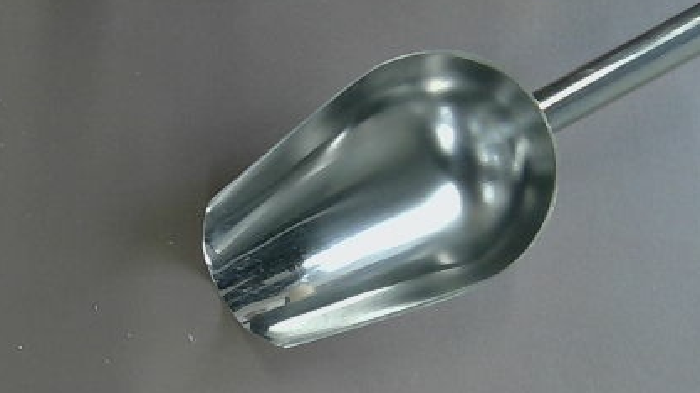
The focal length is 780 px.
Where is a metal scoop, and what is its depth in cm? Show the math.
Location: (410, 190)
Edge pixels: (430, 52), (543, 222)
Size in pixels = sqrt((543 - 430)**2 + (222 - 52)**2) = 204 px
Physical size ~ 8.2 cm
Depth = focal length * physical size / size in pixels = 780 * 8.2 / 204 = 31.4 cm
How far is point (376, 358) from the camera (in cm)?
34.7
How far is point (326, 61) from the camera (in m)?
0.350
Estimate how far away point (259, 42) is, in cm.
34.9
